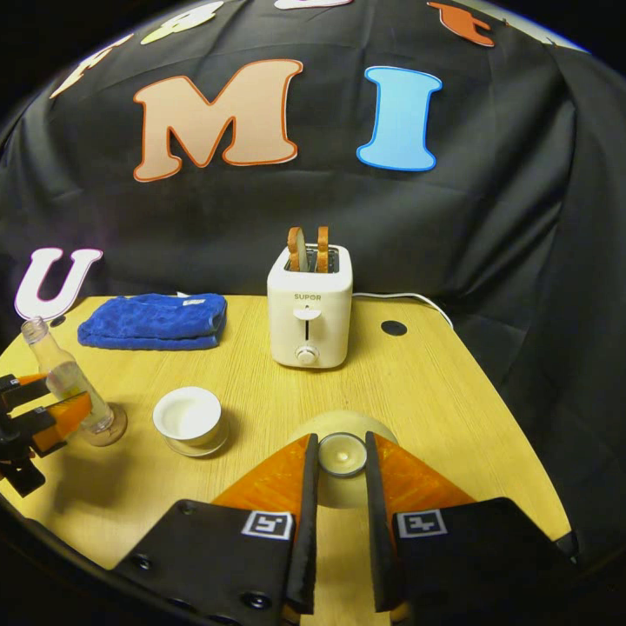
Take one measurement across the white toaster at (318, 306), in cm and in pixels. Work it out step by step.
Real span: about 11.9 cm
Opposite edges: (269, 306), (350, 306)
Span in pixels = 350 - 269 = 81 px
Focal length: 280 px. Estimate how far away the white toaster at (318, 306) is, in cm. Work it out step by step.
Depth = focal length * real span / span in pixels = 280 * 11.9 / 81 = 41.1 cm
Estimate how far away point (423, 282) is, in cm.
63.8
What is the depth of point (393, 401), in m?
0.410
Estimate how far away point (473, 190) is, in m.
0.505
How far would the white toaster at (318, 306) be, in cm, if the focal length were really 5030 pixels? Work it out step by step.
Depth = focal length * real span / span in pixels = 5030 * 11.9 / 81 = 739.0 cm
